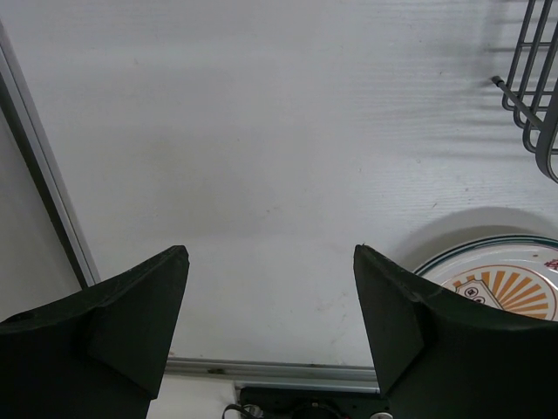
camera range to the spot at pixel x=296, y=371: 42.5 cm.
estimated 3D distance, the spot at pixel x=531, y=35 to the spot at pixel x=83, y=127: 36.2 cm.
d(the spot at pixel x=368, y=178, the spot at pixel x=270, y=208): 9.2 cm.
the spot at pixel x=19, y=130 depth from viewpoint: 32.4 cm.
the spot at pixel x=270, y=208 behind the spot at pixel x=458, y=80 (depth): 6.7 cm.
